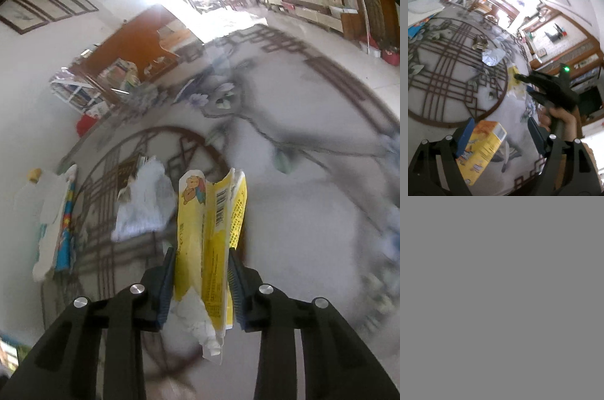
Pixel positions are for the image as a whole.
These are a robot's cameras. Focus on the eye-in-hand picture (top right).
The z-distance from the camera to the patterned tablecloth @ (426,117) is 123 mm.
Seen from the camera, the silver foil wrapper @ (494,56) lies at a depth of 259 mm.
The direct distance between the patterned tablecloth @ (426,117) and the crumpled brownish wrapper @ (479,42) works out to 278 mm.
Out of the point at (463,102) and the small scrap @ (490,95), closest to the camera is the point at (463,102).
The point at (453,146) is at a depth of 60 mm.
